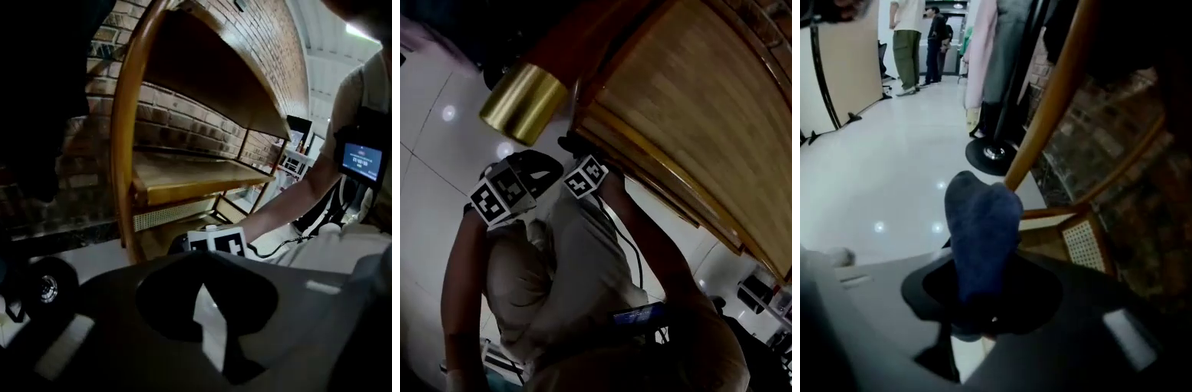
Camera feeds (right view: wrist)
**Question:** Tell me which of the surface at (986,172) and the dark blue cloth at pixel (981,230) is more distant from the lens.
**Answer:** The surface at (986,172).

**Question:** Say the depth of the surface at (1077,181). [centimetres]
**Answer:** Approx. 31 cm.

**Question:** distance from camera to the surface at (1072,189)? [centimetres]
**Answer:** Approx. 33 cm.

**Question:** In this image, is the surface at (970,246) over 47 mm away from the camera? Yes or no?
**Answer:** Yes.

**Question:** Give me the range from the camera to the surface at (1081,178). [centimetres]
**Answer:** Approx. 30 cm.

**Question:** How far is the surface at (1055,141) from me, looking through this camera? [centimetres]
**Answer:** Approx. 37 cm.

